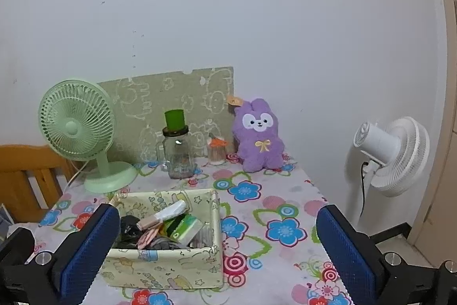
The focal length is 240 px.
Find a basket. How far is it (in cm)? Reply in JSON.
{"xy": [185, 268], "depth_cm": 30.7}
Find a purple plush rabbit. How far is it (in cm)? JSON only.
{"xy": [255, 128], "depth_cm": 69.2}
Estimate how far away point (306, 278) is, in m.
0.327
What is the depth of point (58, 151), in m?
0.552
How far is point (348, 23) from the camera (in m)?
0.703
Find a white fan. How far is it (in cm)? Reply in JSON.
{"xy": [397, 151], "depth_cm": 65.4}
